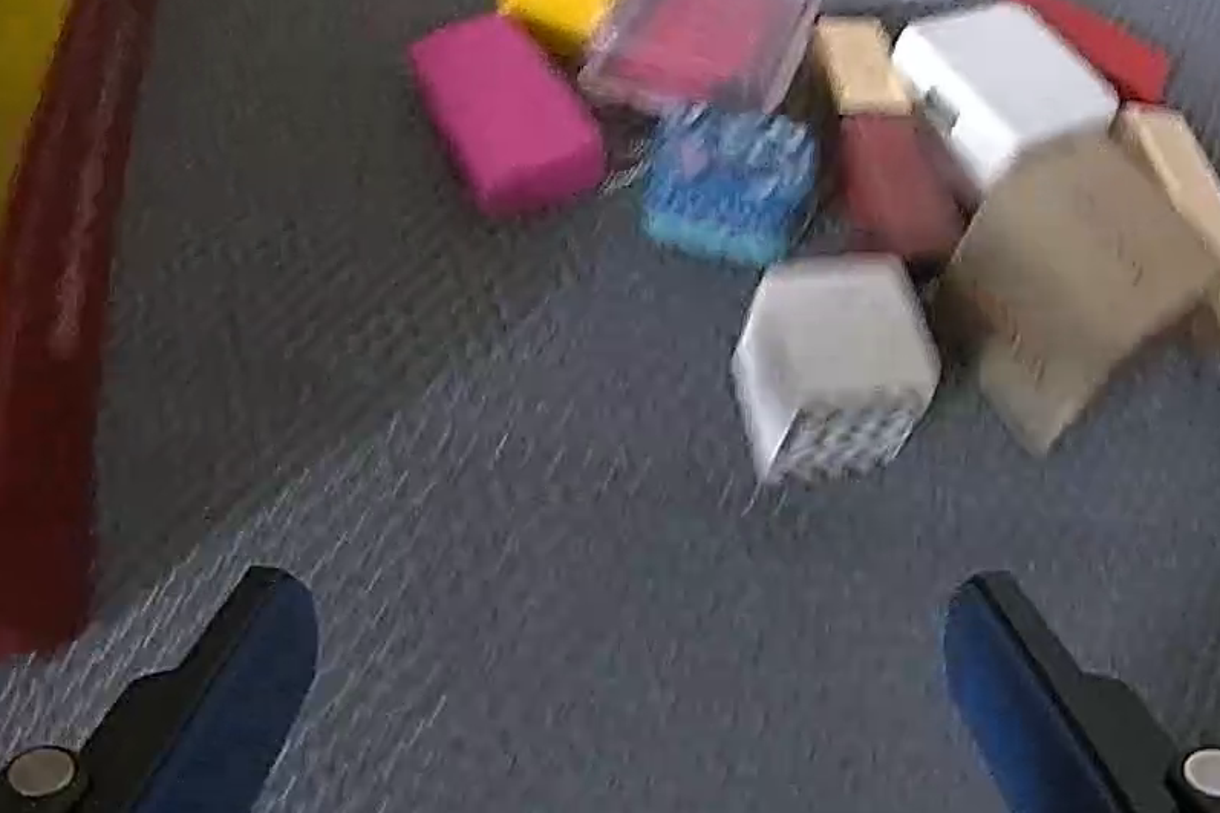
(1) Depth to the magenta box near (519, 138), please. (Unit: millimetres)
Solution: 221 mm
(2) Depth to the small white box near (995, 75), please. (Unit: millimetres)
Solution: 227 mm
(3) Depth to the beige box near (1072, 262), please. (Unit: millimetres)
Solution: 173 mm
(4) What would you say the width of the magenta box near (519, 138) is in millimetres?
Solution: 34 mm
